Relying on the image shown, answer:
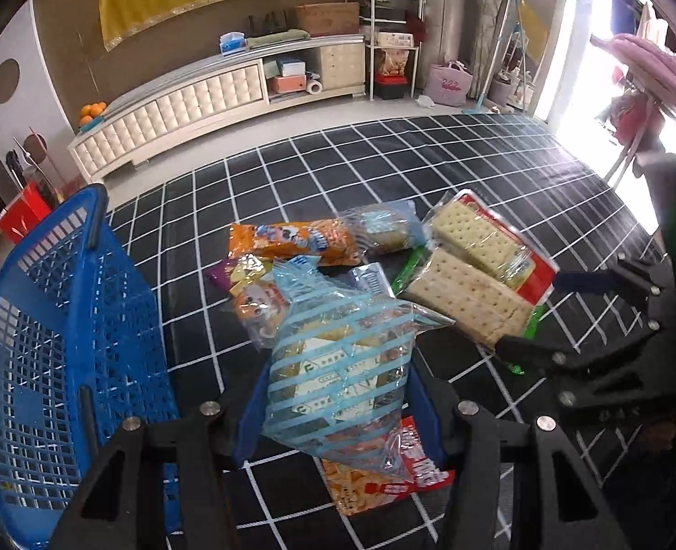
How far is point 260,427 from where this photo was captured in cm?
8.5

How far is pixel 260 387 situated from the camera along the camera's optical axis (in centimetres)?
9.0

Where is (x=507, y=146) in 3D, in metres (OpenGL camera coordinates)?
(0.293, 0.224, -0.382)

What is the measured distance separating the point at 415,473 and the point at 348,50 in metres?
1.71

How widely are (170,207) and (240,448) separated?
0.35 m

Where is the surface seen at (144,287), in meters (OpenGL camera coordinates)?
(-0.180, -0.011, -0.215)

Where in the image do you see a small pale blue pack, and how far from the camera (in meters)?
[390, 228], 0.247 meters

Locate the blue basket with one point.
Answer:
(55,353)

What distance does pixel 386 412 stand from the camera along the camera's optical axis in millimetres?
94

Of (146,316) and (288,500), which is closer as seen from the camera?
(288,500)

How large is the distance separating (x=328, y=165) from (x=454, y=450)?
34.0 centimetres

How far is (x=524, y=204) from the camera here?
29.9 centimetres

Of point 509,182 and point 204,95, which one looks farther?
point 204,95

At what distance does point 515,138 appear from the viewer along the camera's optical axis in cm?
40.2

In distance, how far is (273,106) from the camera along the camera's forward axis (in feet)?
4.25

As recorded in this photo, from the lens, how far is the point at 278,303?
18.4 centimetres

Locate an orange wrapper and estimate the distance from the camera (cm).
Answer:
[287,241], 21.7 cm

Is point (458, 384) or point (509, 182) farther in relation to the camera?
point (509, 182)

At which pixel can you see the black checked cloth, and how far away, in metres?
(378, 166), 0.337 metres

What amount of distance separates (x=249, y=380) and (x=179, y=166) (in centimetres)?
141.5

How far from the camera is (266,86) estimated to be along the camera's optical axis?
1235 mm
